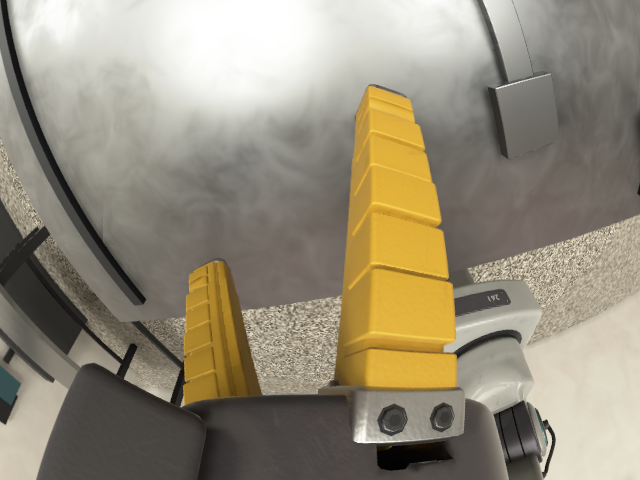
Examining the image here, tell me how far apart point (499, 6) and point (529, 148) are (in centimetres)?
14.1

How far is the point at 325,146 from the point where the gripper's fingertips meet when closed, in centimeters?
13.1

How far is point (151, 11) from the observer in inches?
6.13

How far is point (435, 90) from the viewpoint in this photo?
0.204 m

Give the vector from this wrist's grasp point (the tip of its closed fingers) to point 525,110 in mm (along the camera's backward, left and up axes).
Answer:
(-47, -187, 123)

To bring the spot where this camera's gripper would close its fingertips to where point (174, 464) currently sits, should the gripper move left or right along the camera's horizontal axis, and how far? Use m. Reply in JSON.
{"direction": "left", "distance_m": 0.025}

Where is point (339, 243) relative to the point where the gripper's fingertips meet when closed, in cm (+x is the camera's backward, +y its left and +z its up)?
(-16.3, -1.6, -0.3)

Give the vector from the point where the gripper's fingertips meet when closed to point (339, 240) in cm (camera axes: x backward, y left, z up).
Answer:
(-16.0, -1.6, 0.1)

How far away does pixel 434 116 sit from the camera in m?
0.218

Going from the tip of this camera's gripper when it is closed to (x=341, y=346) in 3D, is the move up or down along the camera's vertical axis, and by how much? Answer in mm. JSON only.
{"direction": "down", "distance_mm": 21}

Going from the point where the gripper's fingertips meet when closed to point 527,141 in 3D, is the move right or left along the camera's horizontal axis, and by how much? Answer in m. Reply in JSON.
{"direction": "right", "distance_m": 0.198}

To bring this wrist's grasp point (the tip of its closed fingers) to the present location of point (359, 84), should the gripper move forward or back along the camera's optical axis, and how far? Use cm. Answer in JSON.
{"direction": "forward", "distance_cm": 6.5}

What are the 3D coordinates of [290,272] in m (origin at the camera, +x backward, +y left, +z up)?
(-0.331, 0.036, -0.039)

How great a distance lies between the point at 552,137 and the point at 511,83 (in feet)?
0.261

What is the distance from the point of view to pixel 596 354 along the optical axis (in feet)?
5.167

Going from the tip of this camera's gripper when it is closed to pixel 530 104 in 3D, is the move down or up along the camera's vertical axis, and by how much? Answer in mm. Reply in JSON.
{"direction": "up", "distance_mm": 128}

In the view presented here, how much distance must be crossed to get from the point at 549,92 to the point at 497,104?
6.6 cm

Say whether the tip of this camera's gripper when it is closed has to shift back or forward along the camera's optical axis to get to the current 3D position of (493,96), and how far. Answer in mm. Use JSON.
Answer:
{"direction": "forward", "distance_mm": 51}

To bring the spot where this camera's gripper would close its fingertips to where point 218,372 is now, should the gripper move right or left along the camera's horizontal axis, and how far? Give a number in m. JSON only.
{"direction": "left", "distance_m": 0.041}

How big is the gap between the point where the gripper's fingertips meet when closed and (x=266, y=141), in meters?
0.144
